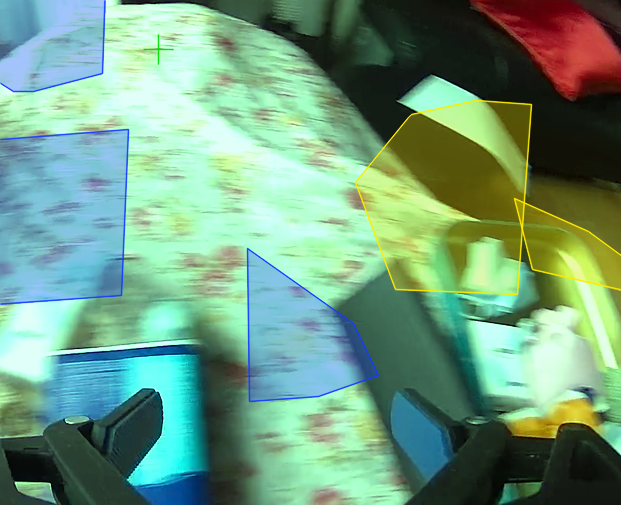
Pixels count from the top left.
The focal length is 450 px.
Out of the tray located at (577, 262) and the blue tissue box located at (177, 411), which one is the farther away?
the tray

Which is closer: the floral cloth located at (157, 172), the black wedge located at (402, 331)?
the black wedge

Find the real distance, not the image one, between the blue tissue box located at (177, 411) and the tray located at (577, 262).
43.6 cm

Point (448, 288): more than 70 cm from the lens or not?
nope

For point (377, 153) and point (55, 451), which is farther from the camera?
point (377, 153)

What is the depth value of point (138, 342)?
25.6 cm

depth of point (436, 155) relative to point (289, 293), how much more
31.0 cm

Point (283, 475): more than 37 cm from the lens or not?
nope

